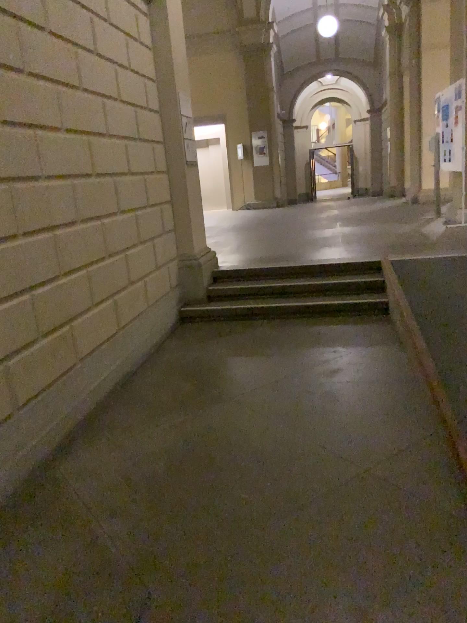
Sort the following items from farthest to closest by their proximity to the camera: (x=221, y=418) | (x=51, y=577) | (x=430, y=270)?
1. (x=430, y=270)
2. (x=221, y=418)
3. (x=51, y=577)

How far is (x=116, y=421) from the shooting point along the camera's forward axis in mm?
3188

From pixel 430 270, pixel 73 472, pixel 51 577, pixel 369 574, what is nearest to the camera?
pixel 369 574

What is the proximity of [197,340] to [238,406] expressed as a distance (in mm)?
1435

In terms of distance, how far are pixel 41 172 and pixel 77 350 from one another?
1067 millimetres

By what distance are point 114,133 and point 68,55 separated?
2.38ft

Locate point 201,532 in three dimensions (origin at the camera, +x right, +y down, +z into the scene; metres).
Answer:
(-0.12, 0.93, 2.10)

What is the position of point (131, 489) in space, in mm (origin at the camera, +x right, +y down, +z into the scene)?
(-479, 874, 2445)

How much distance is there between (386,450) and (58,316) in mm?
1926

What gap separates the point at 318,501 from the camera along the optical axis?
2.23 meters

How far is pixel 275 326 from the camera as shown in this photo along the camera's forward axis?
480cm

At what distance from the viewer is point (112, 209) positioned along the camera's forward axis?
3764 mm

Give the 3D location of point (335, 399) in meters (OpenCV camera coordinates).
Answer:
(0.64, 0.59, 3.21)

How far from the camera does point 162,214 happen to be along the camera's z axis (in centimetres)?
497

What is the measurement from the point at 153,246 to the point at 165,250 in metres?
0.35

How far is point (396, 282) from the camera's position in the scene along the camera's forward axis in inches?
179

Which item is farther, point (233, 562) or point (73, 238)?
point (73, 238)

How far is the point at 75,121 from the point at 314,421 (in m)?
2.35

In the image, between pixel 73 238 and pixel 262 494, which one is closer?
pixel 262 494

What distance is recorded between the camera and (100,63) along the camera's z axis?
3.69 m

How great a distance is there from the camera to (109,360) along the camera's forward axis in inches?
142

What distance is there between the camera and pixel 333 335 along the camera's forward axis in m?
4.39

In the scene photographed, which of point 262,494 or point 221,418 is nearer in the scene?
point 262,494
